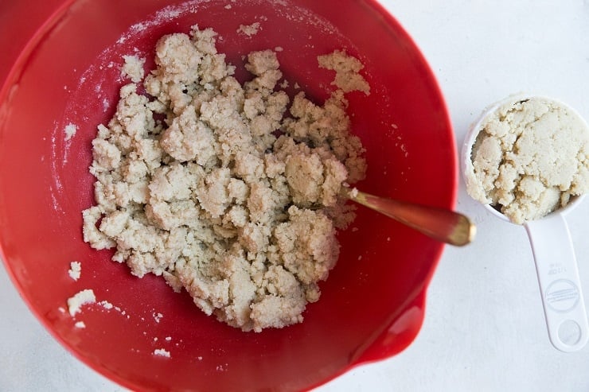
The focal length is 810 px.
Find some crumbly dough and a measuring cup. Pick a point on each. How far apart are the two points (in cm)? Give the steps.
Crumbly dough: pixel (226, 184), depth ≈ 46.1 cm
Measuring cup: pixel (548, 252), depth ≈ 46.5 cm
Offset across the image ≈ 18.7 cm
Depth offset = 46.5 - 46.1 = 0.4 cm
Total distance = sqrt(offset across the image^2 + depth offset^2) = sqrt(18.7^2 + 0.4^2) = 18.7 cm
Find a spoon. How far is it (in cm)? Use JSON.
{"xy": [421, 217], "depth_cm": 39.9}
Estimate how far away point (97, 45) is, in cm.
44.8
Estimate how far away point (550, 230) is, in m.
0.466
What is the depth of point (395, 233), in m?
0.447
